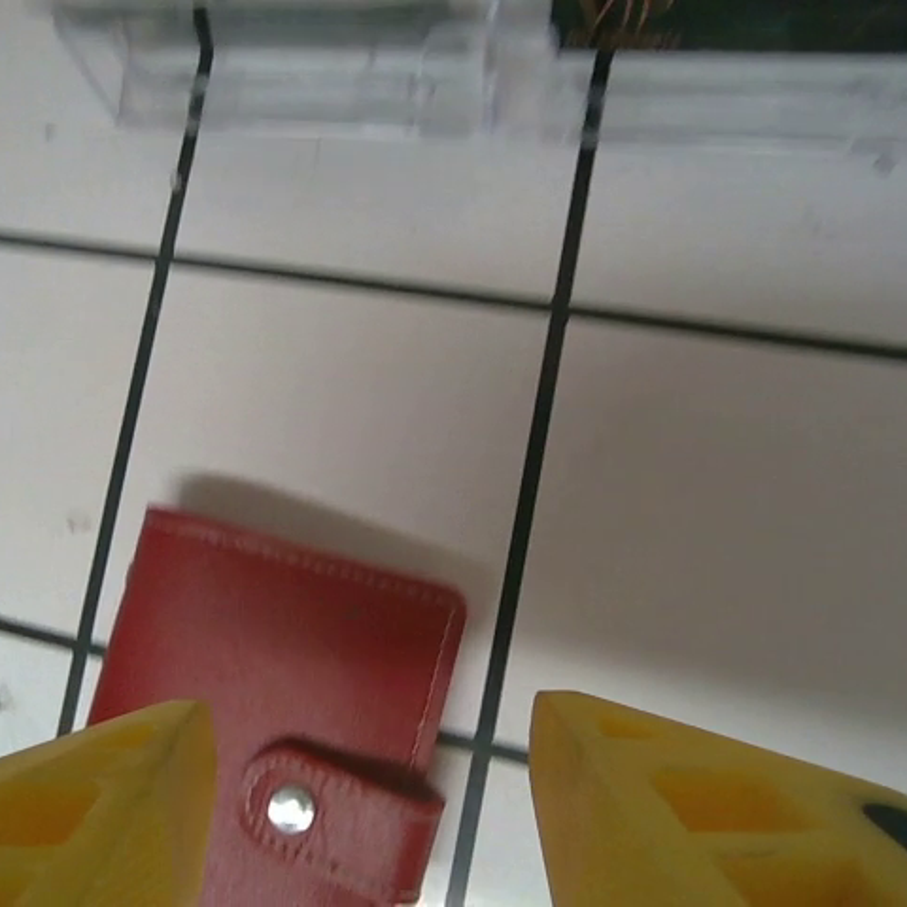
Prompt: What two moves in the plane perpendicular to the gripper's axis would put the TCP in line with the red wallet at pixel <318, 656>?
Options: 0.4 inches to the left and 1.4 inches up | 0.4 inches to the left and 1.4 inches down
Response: 0.4 inches to the left and 1.4 inches down

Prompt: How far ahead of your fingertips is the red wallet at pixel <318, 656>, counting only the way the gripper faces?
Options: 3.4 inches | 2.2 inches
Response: 2.2 inches

